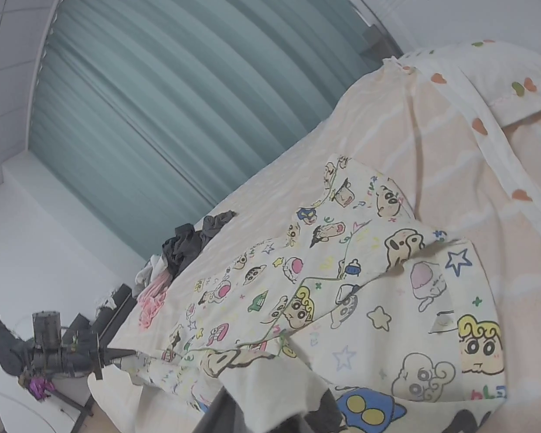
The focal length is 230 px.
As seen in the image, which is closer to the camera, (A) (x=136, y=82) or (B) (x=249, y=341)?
(B) (x=249, y=341)

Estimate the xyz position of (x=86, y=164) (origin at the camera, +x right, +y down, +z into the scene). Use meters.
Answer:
(-1.977, -0.653, 1.997)

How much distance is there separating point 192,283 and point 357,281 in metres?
0.602

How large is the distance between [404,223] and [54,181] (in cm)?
351.0

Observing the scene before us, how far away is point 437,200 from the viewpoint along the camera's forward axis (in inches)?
8.83

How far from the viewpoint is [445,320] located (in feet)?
0.443

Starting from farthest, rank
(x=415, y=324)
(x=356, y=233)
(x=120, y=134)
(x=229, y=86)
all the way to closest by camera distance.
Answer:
(x=120, y=134) → (x=229, y=86) → (x=356, y=233) → (x=415, y=324)

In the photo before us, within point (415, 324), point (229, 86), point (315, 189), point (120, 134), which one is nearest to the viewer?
point (415, 324)

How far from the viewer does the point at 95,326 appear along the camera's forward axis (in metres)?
1.850

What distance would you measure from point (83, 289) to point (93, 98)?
2105 millimetres

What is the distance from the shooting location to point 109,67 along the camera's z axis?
4.685 ft

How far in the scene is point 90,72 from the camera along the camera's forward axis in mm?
1446

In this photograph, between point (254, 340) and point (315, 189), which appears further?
point (315, 189)

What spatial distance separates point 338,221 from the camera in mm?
336

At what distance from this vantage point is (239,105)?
153.1 centimetres

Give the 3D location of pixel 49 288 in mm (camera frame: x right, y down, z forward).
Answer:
(-2521, 721, 1754)

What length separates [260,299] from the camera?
347 millimetres

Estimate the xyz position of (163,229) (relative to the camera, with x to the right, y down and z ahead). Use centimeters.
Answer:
(-117.2, 11.3, 231.0)

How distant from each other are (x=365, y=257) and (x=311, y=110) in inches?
57.51

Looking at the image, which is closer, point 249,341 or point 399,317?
point 399,317

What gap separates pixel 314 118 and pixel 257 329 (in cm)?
148.8

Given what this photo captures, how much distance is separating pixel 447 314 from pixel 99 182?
287.3cm

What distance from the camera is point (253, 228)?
65.5cm
